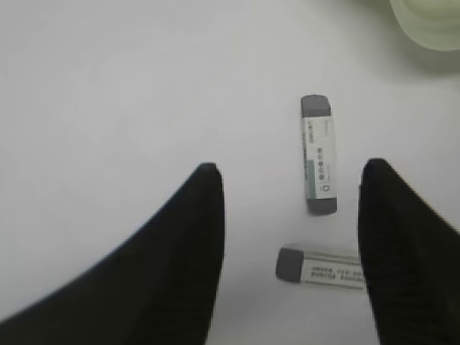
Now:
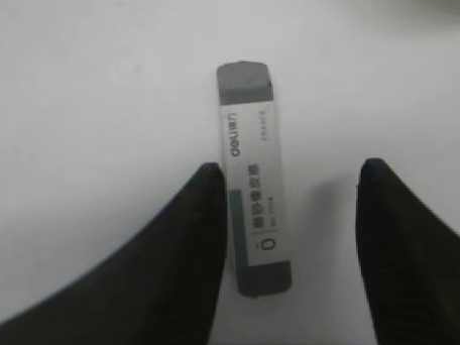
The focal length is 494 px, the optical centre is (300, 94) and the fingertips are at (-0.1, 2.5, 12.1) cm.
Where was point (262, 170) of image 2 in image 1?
[324, 151]
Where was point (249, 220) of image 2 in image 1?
[317, 175]
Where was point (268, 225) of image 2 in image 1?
[326, 179]
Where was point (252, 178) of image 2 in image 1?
[319, 154]
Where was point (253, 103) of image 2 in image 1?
[321, 117]
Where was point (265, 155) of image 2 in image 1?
[327, 143]
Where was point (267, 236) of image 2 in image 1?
[325, 184]
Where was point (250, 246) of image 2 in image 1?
[317, 188]
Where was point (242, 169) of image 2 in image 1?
[314, 150]
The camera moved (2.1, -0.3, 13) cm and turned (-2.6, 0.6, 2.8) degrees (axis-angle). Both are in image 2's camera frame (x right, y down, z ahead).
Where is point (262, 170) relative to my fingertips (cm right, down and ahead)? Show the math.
Match in image 1: (324, 151)
Lens distortion: small
With the camera's turn undone = (324, 151) rotated by (2.6, -0.6, -2.8) degrees = (321, 127)
Shift in x = 321 - 262 = 59 px
Pixels from centre = 321 - 300 = 21 px
Depth = (focal length × move right - pixels from centre × move ahead) / shift = (494 × 2.1 - 21 × 13) / 59 = (1037.4 - 273) / 59 = 764.4 / 59 = 13.0 cm
Right of the camera = (x - centre x) × depth / focal length = (262 - 300) × 13.0 / 494 = -1.0 cm
Down from the camera = (y - centre y) × depth / focal length = (170 - 94) × 13.0 / 494 = 2.0 cm
From the fingertips = (right, down, depth) - fingertips = (-1.0, 2.0, 13.0) - (-0.1, 2.5, 12.1) = (-0.9, -0.5, 0.9) cm
Between the fingers? maybe
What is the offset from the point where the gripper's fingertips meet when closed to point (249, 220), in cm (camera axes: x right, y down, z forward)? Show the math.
Match in image 1: (317, 175)
Lens distortion: small
With the camera's turn undone = (317, 175) rotated by (2.6, -0.6, -2.8) degrees = (315, 151)
Shift in y = 151 - 220 = -69 px
Pixels from centre = 151 - 94 = 57 px
Depth = (focal length × move down - pixels from centre × move ahead) / shift = (494 × (-0.3) - 57 × 13) / (-69) = (-148.2 - 741) / (-69) = -889.2 / (-69) = 12.9 cm
Right of the camera = (x - centre x) × depth / focal length = (249 - 300) × 12.9 / 494 = -1.3 cm
Down from the camera = (y - centre y) × depth / focal length = (220 - 94) × 12.9 / 494 = 3.3 cm
From the fingertips = (right, down, depth) - fingertips = (-1.3, 3.3, 12.9) - (-0.1, 2.5, 12.1) = (-1.2, 0.8, 0.8) cm
Between the fingers? maybe
